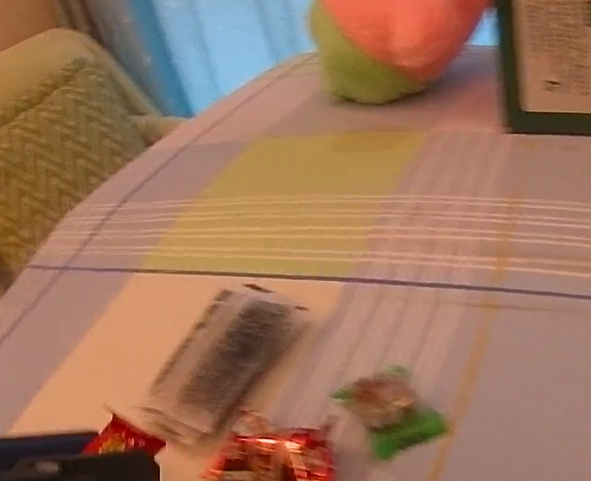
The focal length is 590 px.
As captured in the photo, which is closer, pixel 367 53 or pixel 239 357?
pixel 239 357

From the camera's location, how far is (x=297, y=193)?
0.400 metres

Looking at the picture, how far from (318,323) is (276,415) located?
0.183 ft

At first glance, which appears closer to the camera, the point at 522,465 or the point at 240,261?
the point at 522,465

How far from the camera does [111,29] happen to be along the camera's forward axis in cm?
135.6

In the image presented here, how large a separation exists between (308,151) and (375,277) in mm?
180

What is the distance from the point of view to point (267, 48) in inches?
44.57

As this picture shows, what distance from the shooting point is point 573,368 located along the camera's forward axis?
0.214 meters

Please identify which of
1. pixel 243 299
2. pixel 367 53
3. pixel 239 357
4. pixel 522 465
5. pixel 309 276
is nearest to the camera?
pixel 522 465

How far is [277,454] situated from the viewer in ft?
0.673

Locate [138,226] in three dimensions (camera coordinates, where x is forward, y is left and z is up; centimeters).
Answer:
(42.8, 11.4, 1.3)

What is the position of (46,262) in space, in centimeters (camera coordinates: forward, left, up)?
(43.4, 19.1, -0.9)

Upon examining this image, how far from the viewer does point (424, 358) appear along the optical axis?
0.244 metres

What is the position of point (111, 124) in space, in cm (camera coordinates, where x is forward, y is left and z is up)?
(113.4, 36.5, 23.5)

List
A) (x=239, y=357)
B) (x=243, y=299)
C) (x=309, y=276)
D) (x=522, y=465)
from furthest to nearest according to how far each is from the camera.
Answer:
(x=309, y=276) → (x=243, y=299) → (x=239, y=357) → (x=522, y=465)

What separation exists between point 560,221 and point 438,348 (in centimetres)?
11.0

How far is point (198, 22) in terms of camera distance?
1.211m

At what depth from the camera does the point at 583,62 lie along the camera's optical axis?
1.150ft

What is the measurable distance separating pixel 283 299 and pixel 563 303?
0.137m

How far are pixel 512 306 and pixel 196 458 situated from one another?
152 millimetres

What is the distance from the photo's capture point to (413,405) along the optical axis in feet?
0.701

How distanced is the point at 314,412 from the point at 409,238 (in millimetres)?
122
